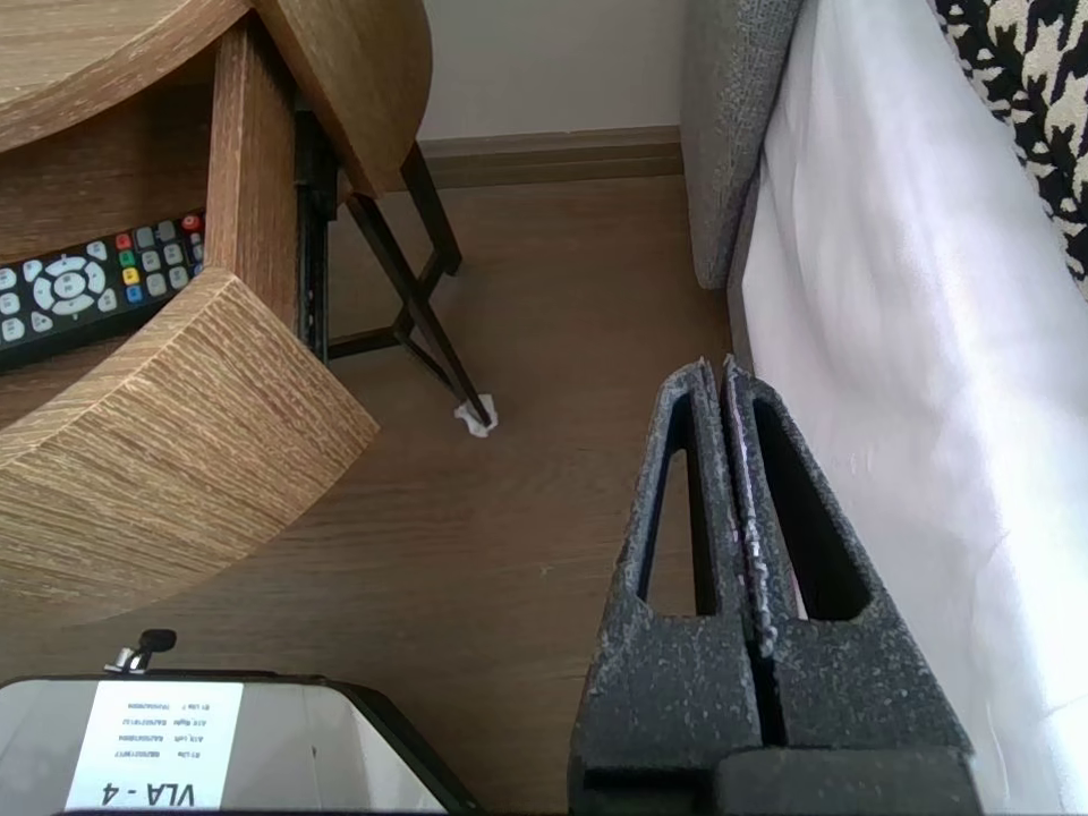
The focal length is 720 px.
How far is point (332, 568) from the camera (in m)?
0.807
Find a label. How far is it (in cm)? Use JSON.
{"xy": [153, 761], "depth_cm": 48.6}
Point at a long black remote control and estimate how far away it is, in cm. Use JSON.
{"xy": [77, 296], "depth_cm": 34.8}
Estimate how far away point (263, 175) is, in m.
0.331
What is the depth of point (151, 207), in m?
0.391
